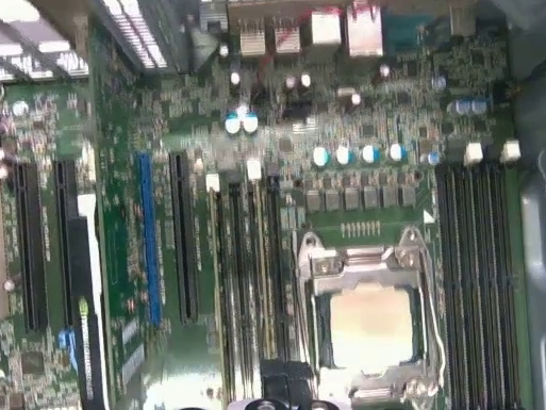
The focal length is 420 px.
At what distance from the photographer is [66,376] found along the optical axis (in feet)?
0.719

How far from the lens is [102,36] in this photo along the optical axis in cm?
16.8

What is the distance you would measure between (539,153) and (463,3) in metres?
0.087

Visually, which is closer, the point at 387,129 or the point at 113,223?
the point at 113,223

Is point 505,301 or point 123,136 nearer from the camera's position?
point 123,136

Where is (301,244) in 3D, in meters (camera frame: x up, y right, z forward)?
(-0.021, 0.015, 0.229)

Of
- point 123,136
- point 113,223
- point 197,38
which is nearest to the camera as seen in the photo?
point 113,223

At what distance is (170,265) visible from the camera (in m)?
0.225

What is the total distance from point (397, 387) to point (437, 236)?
0.084 m

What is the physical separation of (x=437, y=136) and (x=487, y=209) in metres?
0.048

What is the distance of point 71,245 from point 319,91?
14.9cm

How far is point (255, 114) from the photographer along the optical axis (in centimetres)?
23.1

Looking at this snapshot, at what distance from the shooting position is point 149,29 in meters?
0.175

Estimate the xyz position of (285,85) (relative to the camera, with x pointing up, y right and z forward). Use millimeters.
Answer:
(63, 7, 226)

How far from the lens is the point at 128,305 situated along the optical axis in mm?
175

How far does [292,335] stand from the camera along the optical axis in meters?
0.226

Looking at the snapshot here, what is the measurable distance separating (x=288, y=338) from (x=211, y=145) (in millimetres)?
112

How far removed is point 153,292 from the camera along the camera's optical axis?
0.216 metres

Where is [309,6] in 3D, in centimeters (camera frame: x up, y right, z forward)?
(9.4, 1.7, 20.3)

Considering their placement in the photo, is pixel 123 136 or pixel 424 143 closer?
pixel 123 136

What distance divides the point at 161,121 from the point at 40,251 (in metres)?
0.095

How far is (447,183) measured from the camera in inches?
9.13

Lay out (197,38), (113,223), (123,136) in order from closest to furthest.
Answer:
1. (113,223)
2. (123,136)
3. (197,38)
